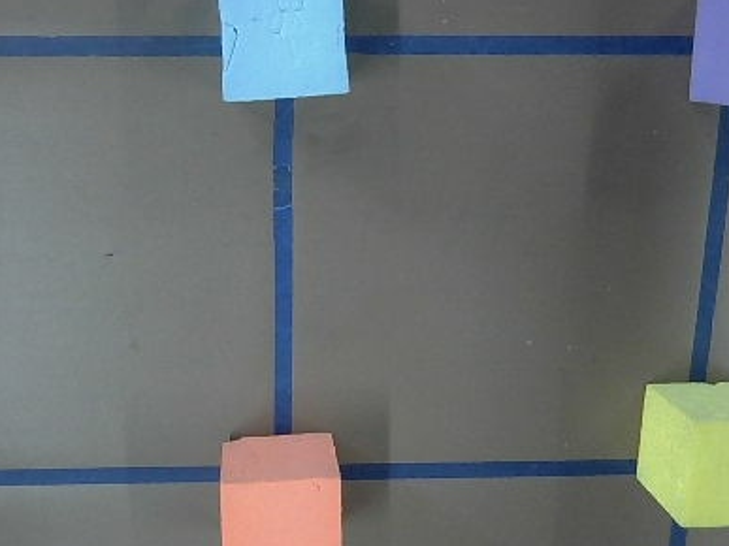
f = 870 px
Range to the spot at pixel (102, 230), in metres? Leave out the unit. 0.454
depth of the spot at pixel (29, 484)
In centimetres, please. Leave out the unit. 48.4
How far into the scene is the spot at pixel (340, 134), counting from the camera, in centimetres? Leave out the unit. 45.6
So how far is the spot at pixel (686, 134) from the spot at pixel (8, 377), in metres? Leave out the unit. 0.389
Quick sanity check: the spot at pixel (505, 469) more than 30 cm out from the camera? yes
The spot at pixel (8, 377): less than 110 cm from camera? yes
